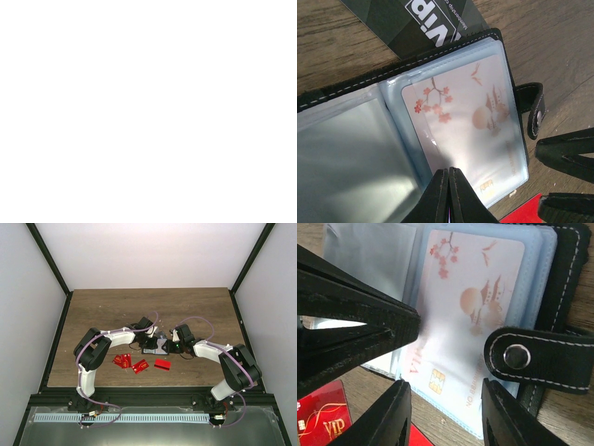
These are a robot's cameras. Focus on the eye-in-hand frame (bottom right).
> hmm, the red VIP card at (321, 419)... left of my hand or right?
left
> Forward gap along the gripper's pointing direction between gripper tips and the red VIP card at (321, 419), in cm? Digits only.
7.2
